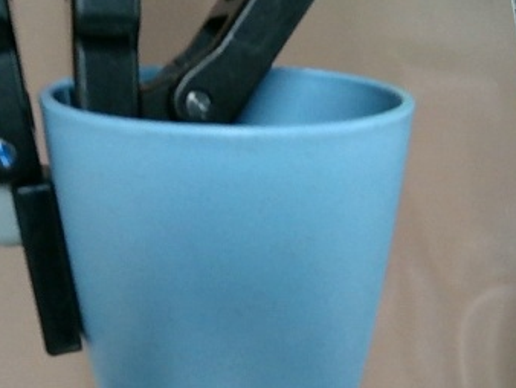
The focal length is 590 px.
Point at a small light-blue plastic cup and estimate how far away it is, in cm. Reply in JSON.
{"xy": [229, 245], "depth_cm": 10.9}
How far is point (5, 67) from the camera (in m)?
0.112
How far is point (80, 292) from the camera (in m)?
0.128
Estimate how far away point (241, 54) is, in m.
0.125
